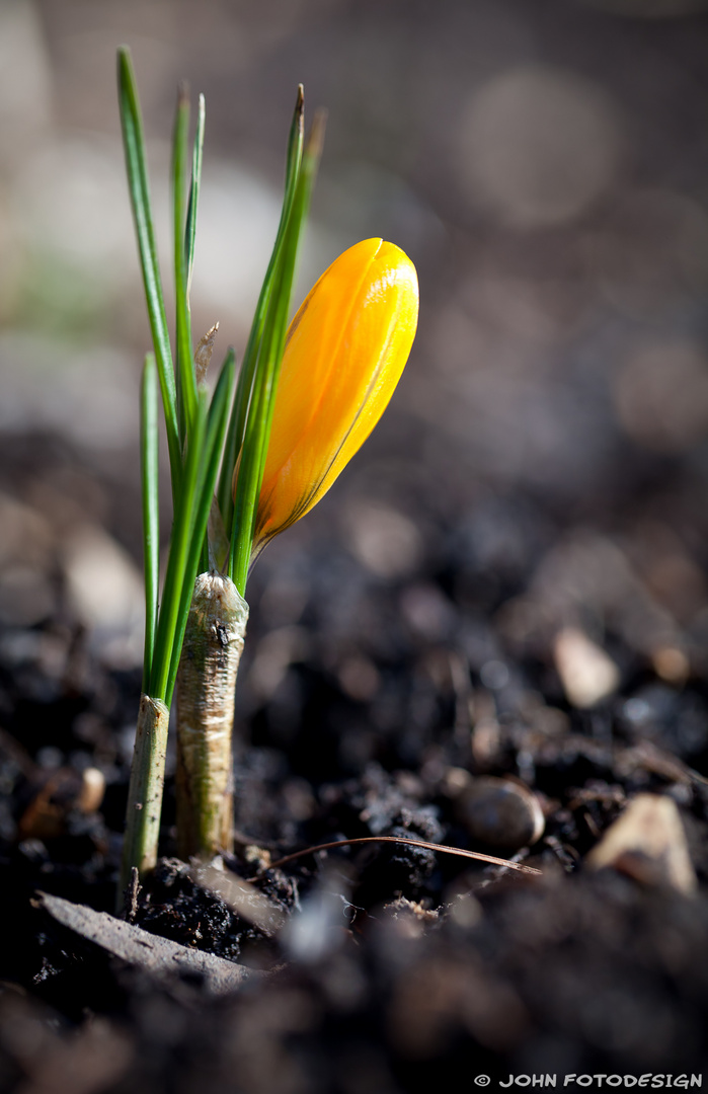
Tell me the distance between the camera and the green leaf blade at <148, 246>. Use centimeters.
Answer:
8.9 cm
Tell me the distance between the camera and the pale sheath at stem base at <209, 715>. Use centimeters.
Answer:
10.1 cm
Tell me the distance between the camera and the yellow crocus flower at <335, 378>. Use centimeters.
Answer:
9.2 cm
